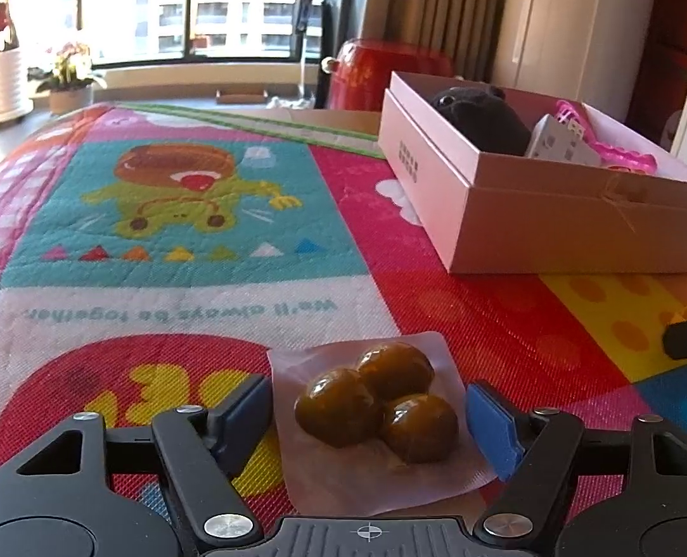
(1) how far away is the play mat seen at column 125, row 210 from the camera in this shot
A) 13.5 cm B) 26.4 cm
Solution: B) 26.4 cm
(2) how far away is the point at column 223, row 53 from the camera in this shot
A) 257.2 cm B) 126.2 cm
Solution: A) 257.2 cm
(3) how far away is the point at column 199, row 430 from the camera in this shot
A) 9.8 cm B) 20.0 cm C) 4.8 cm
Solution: A) 9.8 cm
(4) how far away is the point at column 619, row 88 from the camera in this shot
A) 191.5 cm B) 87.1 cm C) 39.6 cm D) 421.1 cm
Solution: B) 87.1 cm
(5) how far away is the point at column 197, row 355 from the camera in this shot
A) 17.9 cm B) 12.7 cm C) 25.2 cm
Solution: A) 17.9 cm
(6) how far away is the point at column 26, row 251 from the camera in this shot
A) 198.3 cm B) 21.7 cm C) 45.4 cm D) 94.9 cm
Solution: B) 21.7 cm
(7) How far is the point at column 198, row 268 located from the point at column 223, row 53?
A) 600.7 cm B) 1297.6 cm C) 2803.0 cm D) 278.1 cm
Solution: D) 278.1 cm
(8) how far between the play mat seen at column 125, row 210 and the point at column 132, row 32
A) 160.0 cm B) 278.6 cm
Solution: B) 278.6 cm
